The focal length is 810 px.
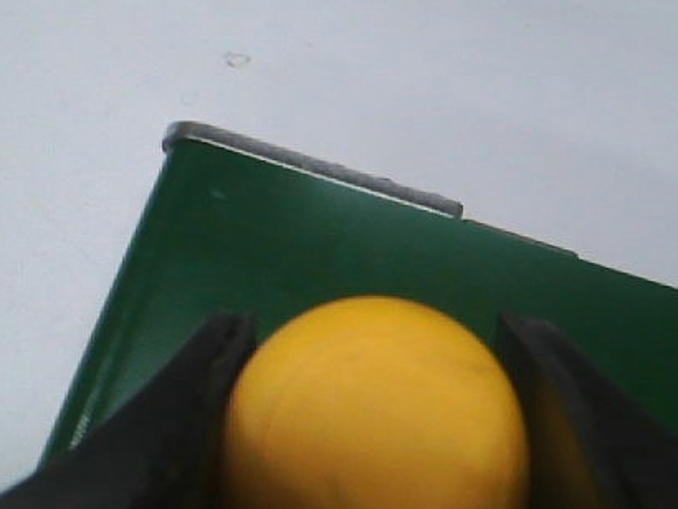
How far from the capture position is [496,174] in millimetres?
296

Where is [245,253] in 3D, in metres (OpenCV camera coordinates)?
(-0.023, 0.000, 0.204)

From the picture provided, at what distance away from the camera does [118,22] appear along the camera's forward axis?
297mm

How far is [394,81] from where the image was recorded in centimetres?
30.3

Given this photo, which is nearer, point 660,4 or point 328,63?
point 328,63

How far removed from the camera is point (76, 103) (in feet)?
0.94

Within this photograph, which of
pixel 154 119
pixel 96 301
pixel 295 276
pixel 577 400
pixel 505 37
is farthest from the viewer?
pixel 505 37

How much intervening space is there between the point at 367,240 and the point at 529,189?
4.30 inches

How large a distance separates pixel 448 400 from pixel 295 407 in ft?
0.06

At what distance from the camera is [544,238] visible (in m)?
0.29

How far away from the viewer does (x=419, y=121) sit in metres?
0.30

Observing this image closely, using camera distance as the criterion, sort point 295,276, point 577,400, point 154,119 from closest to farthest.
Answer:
point 577,400 → point 295,276 → point 154,119

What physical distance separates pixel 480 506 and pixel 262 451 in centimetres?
2.6

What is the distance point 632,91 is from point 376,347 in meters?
0.25

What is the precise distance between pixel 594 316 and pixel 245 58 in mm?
162

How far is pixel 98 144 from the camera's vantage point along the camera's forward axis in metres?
0.28

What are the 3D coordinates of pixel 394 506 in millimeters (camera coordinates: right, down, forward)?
(6, 29, 96)

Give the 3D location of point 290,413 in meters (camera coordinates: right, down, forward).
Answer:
(-0.006, 0.019, 0.100)

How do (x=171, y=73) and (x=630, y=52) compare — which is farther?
(x=630, y=52)

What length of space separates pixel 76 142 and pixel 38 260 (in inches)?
1.68

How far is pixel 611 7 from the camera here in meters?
0.33

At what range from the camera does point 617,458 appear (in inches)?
3.25

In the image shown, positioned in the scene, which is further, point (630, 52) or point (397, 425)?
point (630, 52)
